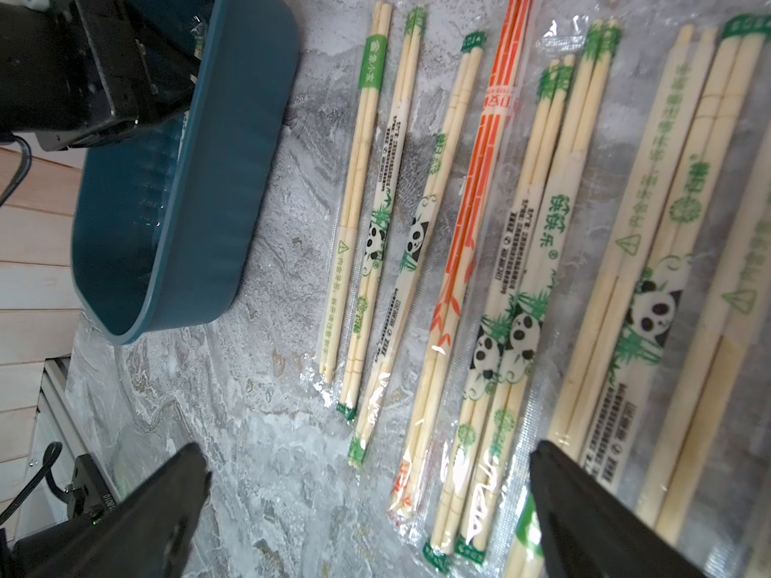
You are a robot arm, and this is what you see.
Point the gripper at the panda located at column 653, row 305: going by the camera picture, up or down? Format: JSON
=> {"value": "up"}
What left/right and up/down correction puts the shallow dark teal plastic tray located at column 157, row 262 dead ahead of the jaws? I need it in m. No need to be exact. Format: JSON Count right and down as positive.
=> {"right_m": -0.12, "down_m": -0.01}
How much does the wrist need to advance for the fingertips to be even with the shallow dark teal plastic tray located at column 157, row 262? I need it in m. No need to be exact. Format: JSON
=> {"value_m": 0.11}
